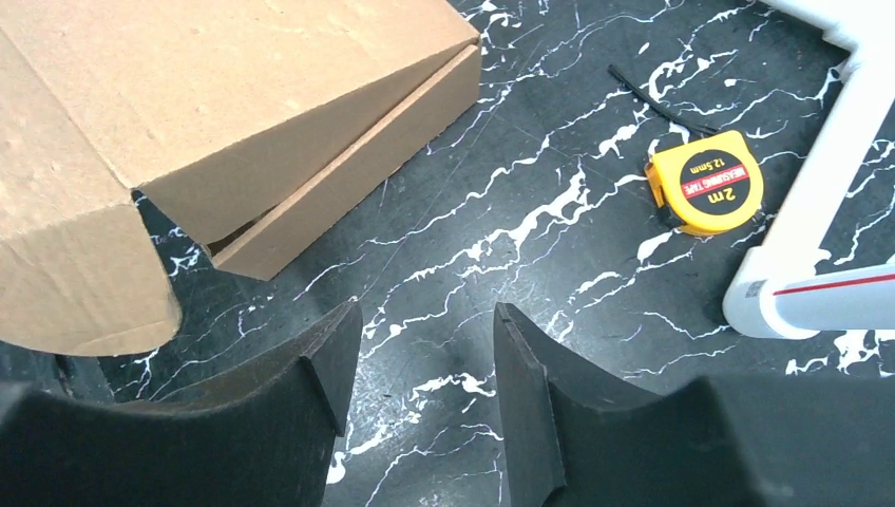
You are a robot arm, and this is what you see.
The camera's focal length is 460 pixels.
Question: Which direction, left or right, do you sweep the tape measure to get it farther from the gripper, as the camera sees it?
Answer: right

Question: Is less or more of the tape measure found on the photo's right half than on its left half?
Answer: more

